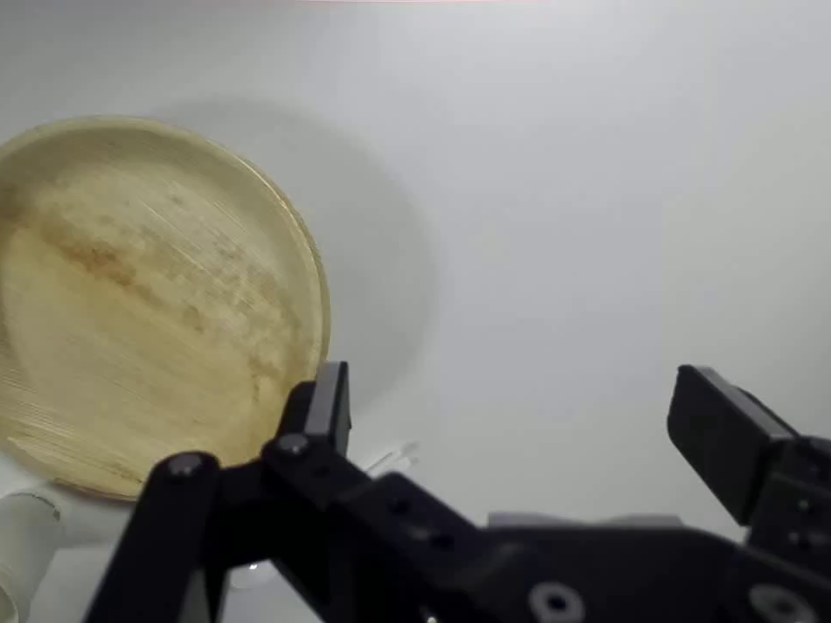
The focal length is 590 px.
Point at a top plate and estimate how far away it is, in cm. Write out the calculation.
Position in the image: (127, 299)
Edge pixels: (12, 454), (226, 151)
Size in pixels = sqrt((226 - 12)**2 + (454 - 151)**2) = 371 px
Physical size ~ 24.9 cm
Depth = focal length * physical size / size in pixels = 590 * 24.9 / 371 = 39.6 cm
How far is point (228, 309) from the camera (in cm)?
40.4
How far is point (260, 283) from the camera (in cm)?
40.0
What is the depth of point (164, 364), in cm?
41.1
